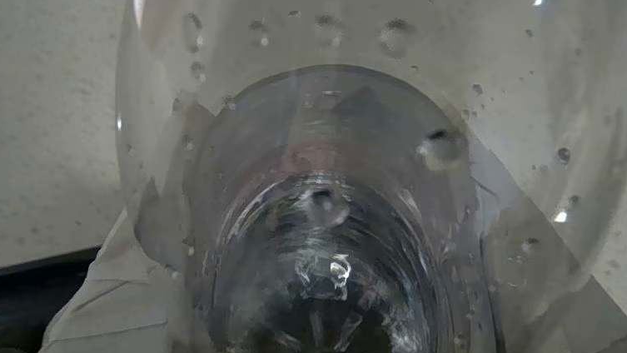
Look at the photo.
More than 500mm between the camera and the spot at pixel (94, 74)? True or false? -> false
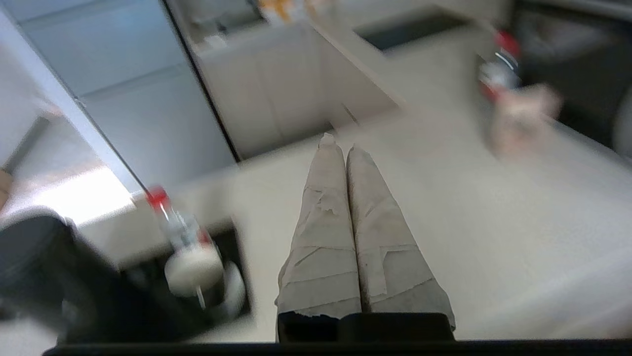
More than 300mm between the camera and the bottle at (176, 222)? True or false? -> true
